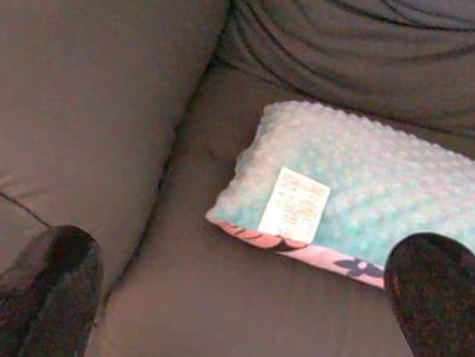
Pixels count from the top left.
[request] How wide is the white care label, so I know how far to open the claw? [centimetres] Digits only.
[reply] 4.8
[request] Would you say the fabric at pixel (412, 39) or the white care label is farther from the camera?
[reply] fabric
